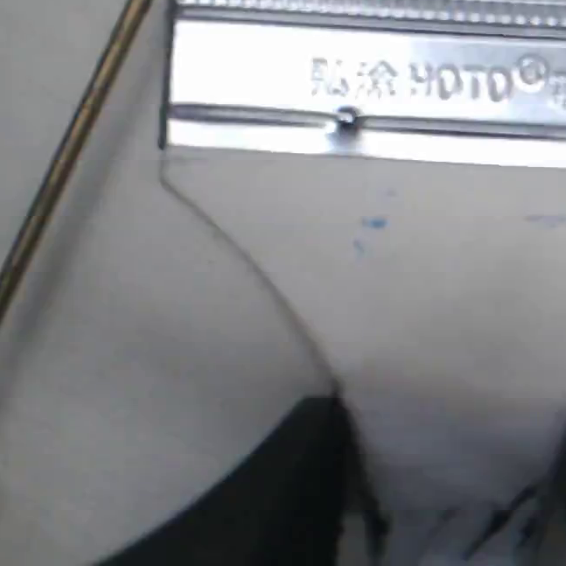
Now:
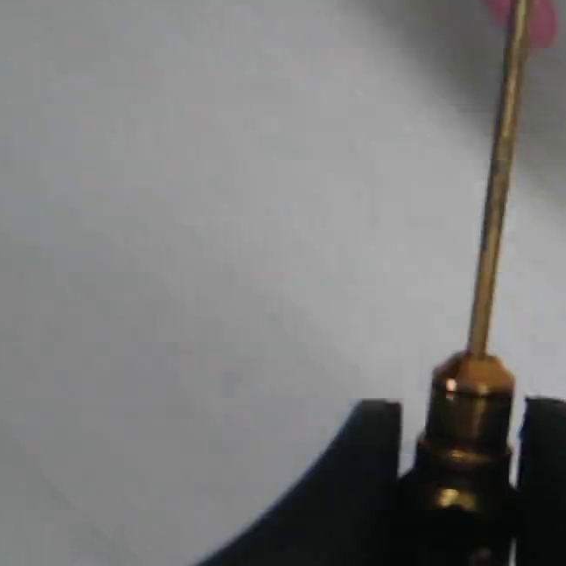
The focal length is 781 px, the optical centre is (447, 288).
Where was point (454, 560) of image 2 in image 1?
on the gripper
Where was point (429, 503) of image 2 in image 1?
on the gripper
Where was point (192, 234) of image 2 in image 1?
out of view
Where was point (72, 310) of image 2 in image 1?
out of view
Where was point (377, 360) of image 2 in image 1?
out of view
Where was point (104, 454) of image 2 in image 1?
out of view
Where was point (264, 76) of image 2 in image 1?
out of view
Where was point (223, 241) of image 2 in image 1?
out of view
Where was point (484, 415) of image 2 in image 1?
on the gripper
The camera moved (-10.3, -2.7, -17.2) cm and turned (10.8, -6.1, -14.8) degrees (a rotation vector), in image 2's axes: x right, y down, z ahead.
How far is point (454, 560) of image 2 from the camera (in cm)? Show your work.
Match in image 1: it moves with the camera, so can't triangulate
Estimated depth ≈ 10.0 cm
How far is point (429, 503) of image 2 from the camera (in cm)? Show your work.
Match in image 1: it moves with the camera, so can't triangulate
Estimated depth ≈ 8.5 cm
